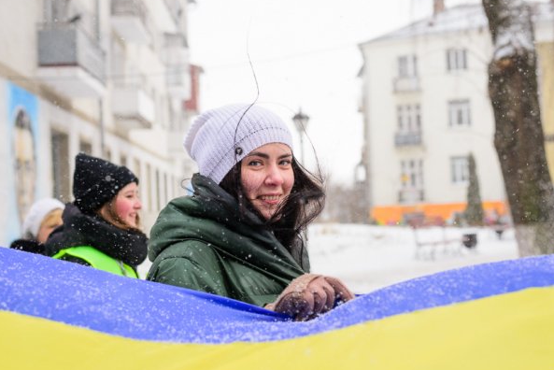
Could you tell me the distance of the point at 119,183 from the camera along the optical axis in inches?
147

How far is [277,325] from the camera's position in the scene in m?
1.33

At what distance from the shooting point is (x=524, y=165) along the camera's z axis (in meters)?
6.06

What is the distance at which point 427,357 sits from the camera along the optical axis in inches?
43.6

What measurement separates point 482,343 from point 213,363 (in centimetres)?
44

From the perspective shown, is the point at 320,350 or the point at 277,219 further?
the point at 277,219

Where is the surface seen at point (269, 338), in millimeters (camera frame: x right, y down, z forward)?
(-13, 261, 1250)

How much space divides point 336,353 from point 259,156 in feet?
3.29

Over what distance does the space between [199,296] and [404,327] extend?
0.55 meters

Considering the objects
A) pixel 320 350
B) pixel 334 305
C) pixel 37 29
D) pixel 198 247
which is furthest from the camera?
pixel 37 29

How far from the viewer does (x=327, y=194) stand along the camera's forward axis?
2.41 m

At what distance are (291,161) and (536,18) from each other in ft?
16.5

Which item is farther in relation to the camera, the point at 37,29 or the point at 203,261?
the point at 37,29

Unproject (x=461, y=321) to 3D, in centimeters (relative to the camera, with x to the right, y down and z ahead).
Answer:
(29, 21, 114)

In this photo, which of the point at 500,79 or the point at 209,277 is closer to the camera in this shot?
the point at 209,277

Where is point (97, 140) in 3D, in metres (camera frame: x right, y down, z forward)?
(-4.08, -1.01, 16.77)

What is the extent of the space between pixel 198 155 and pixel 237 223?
34 centimetres

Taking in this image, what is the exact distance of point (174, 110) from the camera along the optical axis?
106 feet

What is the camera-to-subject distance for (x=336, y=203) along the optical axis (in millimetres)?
24056

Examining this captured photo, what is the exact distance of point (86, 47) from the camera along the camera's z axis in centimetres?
1474

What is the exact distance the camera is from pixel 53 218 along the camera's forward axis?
485 cm

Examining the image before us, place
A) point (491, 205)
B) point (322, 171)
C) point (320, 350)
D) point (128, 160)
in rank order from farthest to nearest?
point (491, 205) > point (128, 160) > point (322, 171) > point (320, 350)

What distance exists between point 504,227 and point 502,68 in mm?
12807
